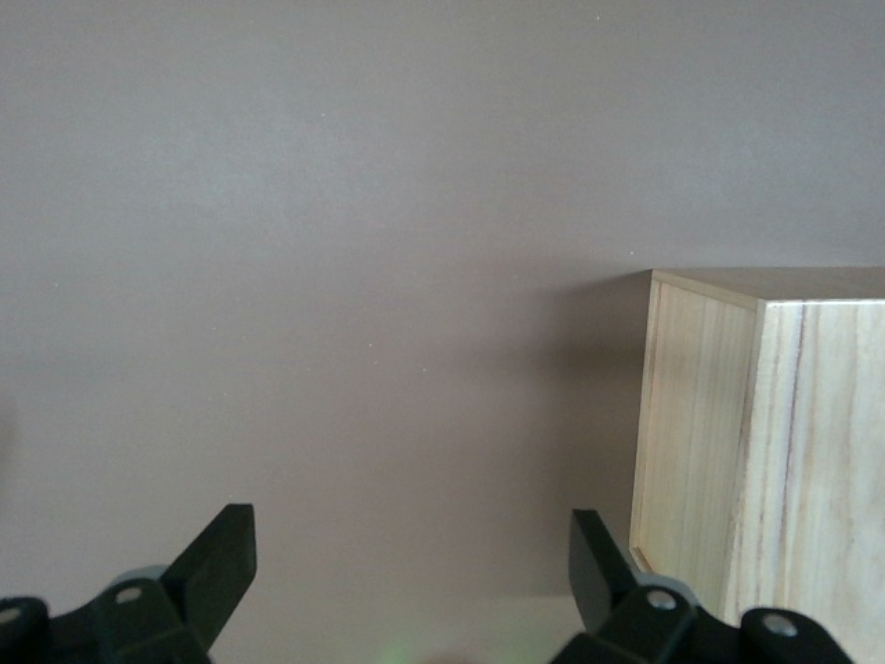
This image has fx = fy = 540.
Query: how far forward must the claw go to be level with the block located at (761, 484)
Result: Roughly 24.2 cm.
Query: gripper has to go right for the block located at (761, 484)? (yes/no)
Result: Yes.
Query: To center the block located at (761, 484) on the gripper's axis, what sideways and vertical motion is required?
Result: 25.3 cm right, 7.3 cm down.
